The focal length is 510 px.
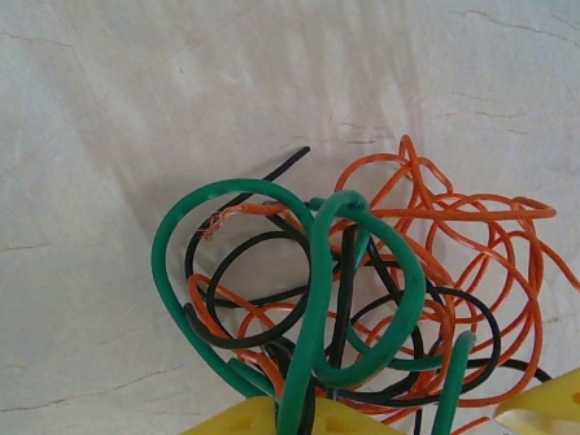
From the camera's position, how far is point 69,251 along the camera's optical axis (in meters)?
0.108

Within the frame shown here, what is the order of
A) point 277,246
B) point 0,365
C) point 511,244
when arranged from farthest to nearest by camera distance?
point 511,244
point 277,246
point 0,365

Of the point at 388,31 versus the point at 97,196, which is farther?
the point at 388,31

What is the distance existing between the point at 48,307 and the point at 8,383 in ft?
0.057

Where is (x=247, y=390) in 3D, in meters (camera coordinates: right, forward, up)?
(-0.010, 0.120, -0.041)

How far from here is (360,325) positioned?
0.498ft

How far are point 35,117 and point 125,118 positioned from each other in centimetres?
1.8

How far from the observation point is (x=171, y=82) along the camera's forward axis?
11.7cm

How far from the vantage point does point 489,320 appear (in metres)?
0.154

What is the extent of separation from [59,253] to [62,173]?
0.017 metres

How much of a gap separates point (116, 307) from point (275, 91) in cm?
6.5

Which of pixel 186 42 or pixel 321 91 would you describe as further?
pixel 321 91

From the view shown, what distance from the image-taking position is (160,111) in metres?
0.116

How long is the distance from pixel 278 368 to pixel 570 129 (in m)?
0.158

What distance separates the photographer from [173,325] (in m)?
0.121

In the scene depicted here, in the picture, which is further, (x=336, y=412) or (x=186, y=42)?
(x=186, y=42)

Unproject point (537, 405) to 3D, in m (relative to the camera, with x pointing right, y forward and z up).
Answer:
(0.047, 0.095, -0.036)

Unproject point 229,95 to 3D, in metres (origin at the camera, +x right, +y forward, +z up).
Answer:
(-0.015, 0.124, 0.029)

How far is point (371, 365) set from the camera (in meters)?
0.080

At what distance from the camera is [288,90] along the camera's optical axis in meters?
0.133

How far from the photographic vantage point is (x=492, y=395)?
190mm

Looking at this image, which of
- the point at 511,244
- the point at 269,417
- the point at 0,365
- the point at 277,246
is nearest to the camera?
the point at 269,417

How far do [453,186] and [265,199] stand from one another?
0.236 ft
